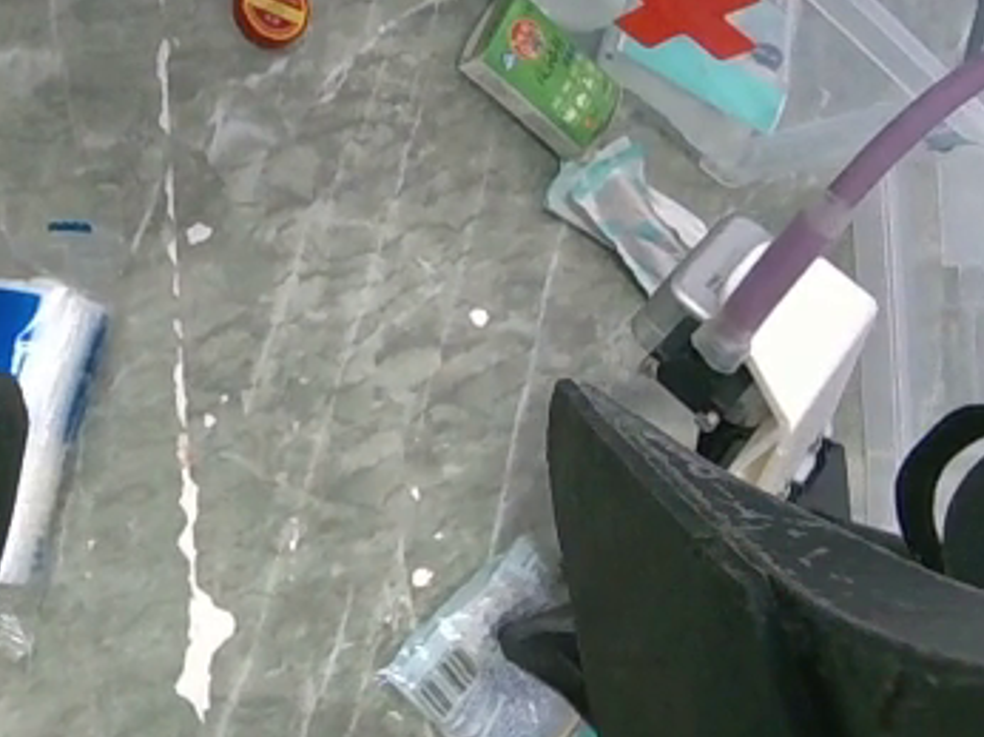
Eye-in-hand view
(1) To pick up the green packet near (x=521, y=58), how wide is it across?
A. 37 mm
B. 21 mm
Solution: A
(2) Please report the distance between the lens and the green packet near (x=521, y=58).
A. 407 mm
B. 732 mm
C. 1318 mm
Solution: A
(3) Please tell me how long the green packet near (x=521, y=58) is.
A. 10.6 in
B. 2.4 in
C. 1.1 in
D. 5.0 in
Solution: B
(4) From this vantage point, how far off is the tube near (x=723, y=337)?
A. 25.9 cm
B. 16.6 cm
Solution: A
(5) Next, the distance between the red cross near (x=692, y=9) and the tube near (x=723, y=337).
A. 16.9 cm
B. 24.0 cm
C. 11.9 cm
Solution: A
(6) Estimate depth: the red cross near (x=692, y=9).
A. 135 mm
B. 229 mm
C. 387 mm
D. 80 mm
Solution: C
